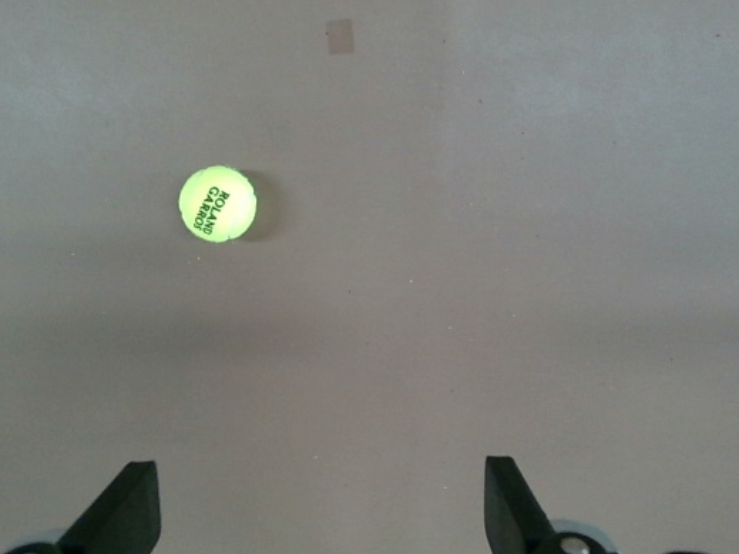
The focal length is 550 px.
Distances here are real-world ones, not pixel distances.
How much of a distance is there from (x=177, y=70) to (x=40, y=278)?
25.3 centimetres

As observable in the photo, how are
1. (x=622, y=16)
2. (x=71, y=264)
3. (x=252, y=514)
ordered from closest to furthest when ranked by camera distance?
(x=622, y=16) → (x=71, y=264) → (x=252, y=514)

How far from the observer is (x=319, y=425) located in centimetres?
58.8

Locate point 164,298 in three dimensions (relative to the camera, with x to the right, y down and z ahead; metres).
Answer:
(-0.209, 0.021, 0.558)

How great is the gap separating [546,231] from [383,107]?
198 millimetres

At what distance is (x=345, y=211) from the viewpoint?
0.54 metres

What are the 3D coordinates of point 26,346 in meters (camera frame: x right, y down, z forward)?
(-0.359, 0.073, 0.569)

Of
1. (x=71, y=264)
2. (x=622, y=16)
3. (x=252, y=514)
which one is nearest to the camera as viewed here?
(x=622, y=16)

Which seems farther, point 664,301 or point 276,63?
point 664,301

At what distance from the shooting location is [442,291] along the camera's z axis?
1.822 feet

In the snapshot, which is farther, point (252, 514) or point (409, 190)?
point (252, 514)

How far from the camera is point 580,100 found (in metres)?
0.52

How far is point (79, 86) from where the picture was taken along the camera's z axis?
0.51 m

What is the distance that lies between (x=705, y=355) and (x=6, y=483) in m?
0.76

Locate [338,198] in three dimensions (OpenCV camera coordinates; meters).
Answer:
(-0.031, -0.076, 0.535)

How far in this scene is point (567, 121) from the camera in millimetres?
519

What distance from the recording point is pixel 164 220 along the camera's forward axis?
0.54 m

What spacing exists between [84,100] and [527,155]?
16.77 inches

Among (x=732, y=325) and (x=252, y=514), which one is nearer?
(x=732, y=325)

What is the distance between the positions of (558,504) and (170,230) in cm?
50.5

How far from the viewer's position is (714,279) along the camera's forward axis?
1.814ft

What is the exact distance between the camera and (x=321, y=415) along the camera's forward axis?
1.922ft

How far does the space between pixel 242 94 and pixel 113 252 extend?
0.672 feet
